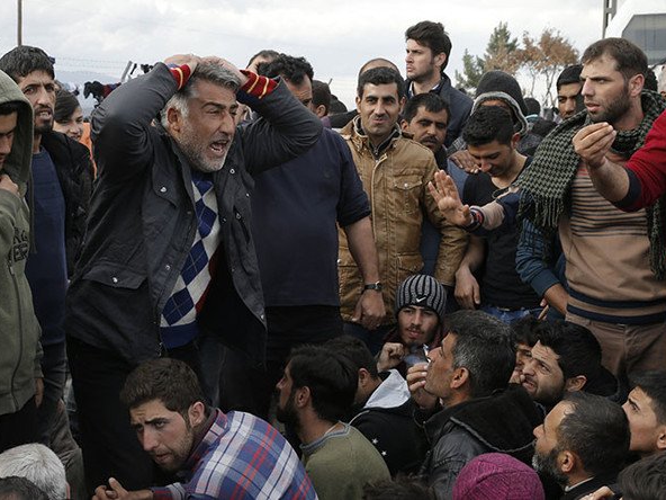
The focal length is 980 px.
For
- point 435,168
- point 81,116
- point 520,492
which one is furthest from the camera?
point 81,116

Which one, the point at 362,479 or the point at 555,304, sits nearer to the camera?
the point at 362,479

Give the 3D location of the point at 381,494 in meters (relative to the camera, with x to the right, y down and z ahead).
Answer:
(0.17, 0.83, 3.33)

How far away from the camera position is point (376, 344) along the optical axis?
19.0 ft

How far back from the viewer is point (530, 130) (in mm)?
7794

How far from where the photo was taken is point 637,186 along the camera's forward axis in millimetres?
3887

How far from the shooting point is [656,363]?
4.66 metres

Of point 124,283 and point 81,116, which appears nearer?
point 124,283

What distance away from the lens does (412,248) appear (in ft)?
18.9

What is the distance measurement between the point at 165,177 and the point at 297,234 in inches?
42.9

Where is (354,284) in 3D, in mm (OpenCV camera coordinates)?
(127, 198, 5684)

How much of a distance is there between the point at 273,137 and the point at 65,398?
2.13 m

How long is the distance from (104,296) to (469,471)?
1.57 metres

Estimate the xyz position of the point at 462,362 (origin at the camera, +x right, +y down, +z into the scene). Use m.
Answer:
(0.60, 0.51, 4.52)

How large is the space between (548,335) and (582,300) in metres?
0.24

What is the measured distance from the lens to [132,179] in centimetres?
397

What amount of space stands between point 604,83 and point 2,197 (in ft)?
8.90

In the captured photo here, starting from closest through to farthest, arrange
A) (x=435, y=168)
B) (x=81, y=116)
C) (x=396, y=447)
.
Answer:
(x=396, y=447)
(x=435, y=168)
(x=81, y=116)

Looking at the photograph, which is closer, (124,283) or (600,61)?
(124,283)

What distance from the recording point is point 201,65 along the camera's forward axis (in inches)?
162

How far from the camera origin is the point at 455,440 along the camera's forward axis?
4.03 meters

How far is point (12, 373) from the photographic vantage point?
3724 mm

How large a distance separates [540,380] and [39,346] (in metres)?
2.36
